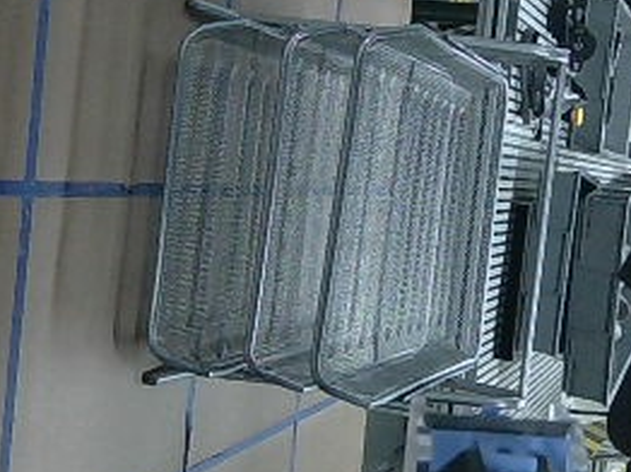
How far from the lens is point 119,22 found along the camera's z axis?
769mm

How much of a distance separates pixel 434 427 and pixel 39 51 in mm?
568

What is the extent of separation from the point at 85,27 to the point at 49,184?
10.3 cm

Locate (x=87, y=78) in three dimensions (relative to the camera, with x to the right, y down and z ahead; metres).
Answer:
(-0.146, -0.102, 0.745)

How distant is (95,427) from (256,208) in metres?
0.193

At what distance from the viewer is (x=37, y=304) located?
2.389 ft

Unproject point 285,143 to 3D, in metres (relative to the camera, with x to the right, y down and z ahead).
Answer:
(-0.021, -0.067, 0.816)

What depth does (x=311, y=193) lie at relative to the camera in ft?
2.779

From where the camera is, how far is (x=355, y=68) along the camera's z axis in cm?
77.5

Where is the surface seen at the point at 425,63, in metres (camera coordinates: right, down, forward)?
(0.087, -0.137, 0.883)

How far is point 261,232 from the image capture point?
82.9 cm

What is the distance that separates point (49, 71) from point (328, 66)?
0.212 metres

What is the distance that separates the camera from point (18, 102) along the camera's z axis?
68.4 centimetres

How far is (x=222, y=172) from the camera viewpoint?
2.782ft

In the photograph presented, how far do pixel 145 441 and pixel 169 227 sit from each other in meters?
0.170

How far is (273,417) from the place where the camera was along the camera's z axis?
3.641ft

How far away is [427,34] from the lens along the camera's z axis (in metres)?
0.789
